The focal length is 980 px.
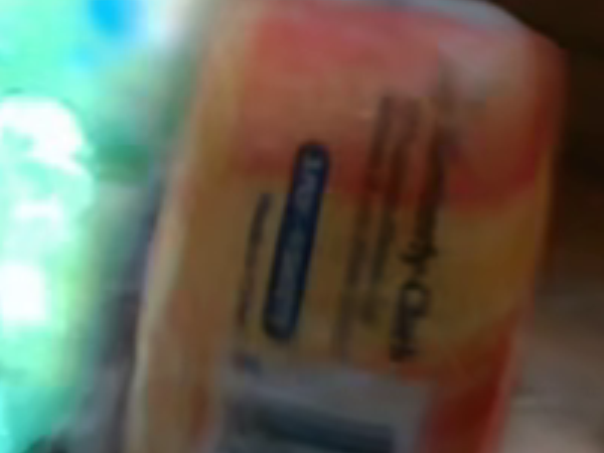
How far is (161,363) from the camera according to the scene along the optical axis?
0.077 m

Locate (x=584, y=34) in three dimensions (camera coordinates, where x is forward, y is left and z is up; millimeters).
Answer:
(115, -34, 23)

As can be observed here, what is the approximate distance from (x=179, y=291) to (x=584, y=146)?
0.205 feet

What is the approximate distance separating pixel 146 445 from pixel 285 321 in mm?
16

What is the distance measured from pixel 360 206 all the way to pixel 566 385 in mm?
64

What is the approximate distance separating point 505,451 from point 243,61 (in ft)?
0.244

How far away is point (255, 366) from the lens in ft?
0.241

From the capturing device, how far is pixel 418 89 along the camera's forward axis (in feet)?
0.229

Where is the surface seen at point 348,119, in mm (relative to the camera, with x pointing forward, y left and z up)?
(70, -3, 8)

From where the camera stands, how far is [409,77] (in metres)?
0.070

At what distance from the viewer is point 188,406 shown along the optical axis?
0.076 metres

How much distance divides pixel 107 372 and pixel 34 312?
0.012 m

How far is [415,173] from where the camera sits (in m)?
0.070

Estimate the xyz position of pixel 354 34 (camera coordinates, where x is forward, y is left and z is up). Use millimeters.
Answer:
(71, -4, 14)

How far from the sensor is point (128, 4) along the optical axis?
0.322 ft

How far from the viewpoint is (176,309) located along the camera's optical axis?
2.97 inches

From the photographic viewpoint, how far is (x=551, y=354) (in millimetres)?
123

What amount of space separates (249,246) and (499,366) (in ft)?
0.071
